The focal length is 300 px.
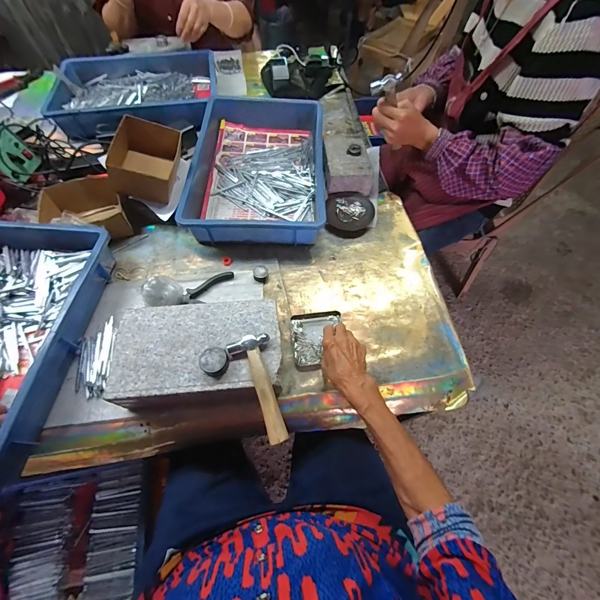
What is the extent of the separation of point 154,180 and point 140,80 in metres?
0.57

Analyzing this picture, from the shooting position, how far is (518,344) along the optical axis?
113.2 centimetres

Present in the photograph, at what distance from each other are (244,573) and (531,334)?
130.2cm

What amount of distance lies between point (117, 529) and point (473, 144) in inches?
41.35

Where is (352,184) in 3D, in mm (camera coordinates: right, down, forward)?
(122, -270, 689)

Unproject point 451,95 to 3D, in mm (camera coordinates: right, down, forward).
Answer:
(365, -491, 713)

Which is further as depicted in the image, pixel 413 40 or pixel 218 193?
pixel 413 40

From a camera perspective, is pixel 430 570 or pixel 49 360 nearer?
pixel 430 570

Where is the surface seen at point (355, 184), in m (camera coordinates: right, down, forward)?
(0.130, -0.269, 0.690)

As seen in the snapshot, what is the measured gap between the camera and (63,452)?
479 mm

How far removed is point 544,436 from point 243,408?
105.2 centimetres

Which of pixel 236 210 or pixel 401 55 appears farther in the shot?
pixel 401 55

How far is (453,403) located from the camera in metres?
0.49

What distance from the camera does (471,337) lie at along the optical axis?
1137 millimetres

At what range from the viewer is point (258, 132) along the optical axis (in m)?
0.83

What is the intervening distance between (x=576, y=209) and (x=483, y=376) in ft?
4.04

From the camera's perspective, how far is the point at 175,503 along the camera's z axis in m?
0.45

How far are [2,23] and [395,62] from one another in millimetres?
2004

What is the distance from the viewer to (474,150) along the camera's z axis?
1.982ft

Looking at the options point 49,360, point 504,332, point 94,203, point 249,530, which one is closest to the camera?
point 249,530

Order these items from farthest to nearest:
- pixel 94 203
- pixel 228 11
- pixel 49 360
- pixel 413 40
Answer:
pixel 413 40, pixel 228 11, pixel 94 203, pixel 49 360

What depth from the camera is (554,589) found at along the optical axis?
777 millimetres

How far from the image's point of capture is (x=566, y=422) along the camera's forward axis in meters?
0.99
